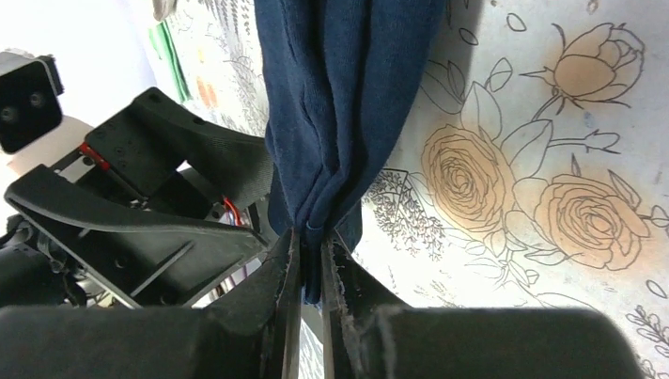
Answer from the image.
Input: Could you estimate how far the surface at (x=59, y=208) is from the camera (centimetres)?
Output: About 17.7 cm.
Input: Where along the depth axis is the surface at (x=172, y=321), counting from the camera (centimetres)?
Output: About 3.3 cm.
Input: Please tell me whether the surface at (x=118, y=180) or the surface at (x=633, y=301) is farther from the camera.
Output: The surface at (x=118, y=180).
